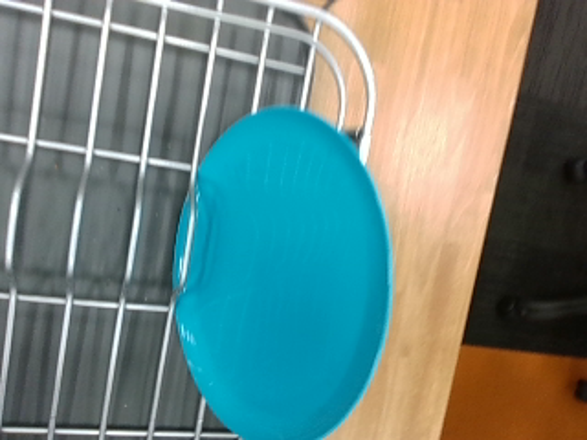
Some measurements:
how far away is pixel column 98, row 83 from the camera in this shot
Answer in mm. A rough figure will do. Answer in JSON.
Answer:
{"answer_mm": 325}
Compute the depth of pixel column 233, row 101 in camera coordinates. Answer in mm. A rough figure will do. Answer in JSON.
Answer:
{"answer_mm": 367}
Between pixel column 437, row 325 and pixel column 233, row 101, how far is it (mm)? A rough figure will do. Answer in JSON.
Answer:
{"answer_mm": 252}
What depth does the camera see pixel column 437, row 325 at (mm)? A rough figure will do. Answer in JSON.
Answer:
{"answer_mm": 472}
